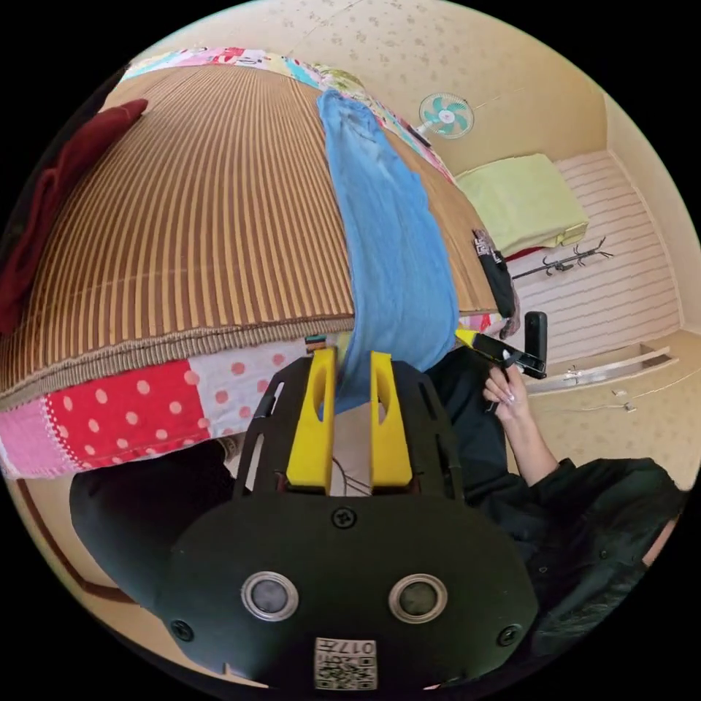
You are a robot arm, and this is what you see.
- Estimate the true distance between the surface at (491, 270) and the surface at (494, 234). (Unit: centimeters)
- about 133.0 centimeters
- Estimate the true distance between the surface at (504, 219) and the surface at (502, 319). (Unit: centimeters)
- about 148.6 centimeters
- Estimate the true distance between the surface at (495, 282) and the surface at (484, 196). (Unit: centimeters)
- about 152.8 centimeters
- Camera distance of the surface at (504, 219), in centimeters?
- about 129.8 centimeters
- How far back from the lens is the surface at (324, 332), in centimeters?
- about 19.4 centimeters
